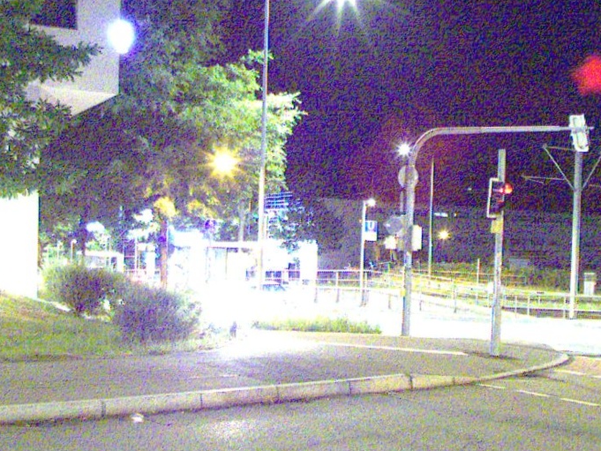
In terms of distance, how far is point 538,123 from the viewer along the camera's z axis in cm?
2507

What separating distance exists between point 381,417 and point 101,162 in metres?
24.4

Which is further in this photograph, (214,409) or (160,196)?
(160,196)

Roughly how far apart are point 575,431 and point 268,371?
332 centimetres

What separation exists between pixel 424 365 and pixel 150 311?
3.84m

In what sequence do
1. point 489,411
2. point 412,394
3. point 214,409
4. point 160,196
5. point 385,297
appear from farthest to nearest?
point 385,297 → point 160,196 → point 412,394 → point 489,411 → point 214,409

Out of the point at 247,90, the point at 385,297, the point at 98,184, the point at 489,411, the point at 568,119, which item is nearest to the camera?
the point at 489,411

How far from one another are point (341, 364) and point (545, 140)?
30825 millimetres

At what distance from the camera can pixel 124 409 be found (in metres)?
7.86

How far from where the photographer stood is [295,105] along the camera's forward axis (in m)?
35.6

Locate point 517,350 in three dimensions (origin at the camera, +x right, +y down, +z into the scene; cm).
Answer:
(357, 202, 1481)

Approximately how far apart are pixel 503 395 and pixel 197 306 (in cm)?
497

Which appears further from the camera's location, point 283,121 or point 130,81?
point 283,121

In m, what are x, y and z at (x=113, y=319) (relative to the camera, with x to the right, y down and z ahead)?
(-2.68, 1.28, 12.13)

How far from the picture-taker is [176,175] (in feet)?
105

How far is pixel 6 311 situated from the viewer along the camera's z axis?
14.8 metres

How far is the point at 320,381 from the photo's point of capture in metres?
9.70

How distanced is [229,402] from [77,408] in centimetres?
161

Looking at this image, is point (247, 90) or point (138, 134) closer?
point (138, 134)

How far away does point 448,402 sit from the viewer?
366 inches

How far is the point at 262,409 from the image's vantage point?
8171 millimetres

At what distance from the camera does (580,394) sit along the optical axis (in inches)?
403

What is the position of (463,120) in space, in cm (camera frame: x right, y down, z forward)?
(427, -268, 2383)
